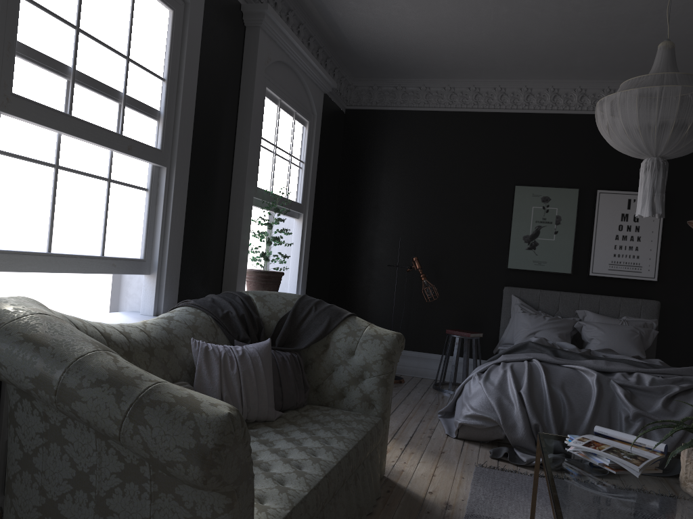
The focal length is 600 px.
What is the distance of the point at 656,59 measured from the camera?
3894 millimetres

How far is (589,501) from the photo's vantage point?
2.22 meters

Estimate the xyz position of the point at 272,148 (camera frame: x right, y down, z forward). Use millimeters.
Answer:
(-704, -1172, 5701)

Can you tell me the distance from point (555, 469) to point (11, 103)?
2.91 metres

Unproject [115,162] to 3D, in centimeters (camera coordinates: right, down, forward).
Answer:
(-138, -65, 358)

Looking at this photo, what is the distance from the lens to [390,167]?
26.4 ft

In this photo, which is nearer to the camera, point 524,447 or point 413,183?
point 524,447

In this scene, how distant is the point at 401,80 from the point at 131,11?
4.96 metres

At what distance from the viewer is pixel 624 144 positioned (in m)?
3.85

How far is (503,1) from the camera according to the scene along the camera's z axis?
5476 mm

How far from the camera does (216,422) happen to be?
5.17 feet

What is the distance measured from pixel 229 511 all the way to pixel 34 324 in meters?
0.79

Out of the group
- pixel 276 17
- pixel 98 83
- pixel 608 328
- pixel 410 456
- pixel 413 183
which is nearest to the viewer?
pixel 98 83

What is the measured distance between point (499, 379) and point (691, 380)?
1496mm

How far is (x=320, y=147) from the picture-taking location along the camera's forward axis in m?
7.35

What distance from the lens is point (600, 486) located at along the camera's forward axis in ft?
7.92

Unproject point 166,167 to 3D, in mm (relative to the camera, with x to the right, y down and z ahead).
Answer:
(-1187, -685, 3965)

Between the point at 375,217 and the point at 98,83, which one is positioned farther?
the point at 375,217

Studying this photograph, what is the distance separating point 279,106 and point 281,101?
0.25ft

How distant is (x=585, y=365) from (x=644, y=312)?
2463mm

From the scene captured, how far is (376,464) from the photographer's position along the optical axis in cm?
366

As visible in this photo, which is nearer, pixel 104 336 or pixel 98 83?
pixel 104 336

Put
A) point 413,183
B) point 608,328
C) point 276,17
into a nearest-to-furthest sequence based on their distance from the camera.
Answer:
point 276,17
point 608,328
point 413,183
